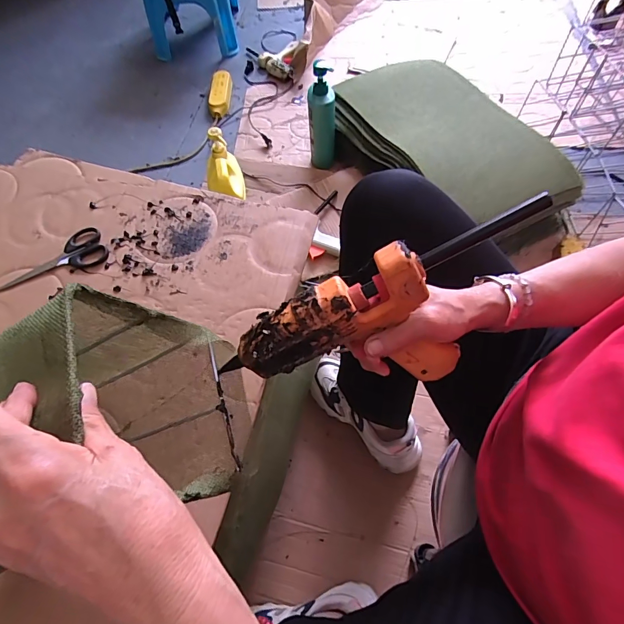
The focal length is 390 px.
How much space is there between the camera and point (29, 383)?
8.92 inches

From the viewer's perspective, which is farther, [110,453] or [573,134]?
[573,134]

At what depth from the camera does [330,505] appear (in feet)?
2.285

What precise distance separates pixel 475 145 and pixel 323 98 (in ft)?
1.202

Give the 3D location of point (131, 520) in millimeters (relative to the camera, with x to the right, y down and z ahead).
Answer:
(-79, 91, 168)

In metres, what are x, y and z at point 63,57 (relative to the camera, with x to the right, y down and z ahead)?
(-0.880, -0.900, 1.396)

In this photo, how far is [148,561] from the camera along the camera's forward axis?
0.165 m

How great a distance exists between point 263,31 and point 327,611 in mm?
1672

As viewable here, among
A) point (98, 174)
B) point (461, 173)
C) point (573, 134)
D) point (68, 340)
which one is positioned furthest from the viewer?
point (573, 134)

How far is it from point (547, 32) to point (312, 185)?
1032 mm

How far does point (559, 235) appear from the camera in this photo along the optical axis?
37.69 inches

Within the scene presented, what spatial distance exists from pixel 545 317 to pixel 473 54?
1.300 m

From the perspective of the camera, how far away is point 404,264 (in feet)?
0.915

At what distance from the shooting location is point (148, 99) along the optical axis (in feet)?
4.171

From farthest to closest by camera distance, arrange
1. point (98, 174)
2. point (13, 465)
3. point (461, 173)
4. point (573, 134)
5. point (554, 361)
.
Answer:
point (573, 134)
point (461, 173)
point (98, 174)
point (554, 361)
point (13, 465)

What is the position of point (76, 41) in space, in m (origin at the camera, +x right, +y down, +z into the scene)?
(-0.863, -0.988, 1.448)

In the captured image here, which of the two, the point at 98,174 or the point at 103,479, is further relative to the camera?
the point at 98,174

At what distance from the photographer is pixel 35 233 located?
21.83 inches

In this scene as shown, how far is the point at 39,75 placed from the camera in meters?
1.349

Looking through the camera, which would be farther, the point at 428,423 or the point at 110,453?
the point at 428,423

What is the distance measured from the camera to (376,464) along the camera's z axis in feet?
2.389

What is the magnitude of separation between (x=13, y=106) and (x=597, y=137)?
5.766 ft

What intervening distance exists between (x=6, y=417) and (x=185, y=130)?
1.203m
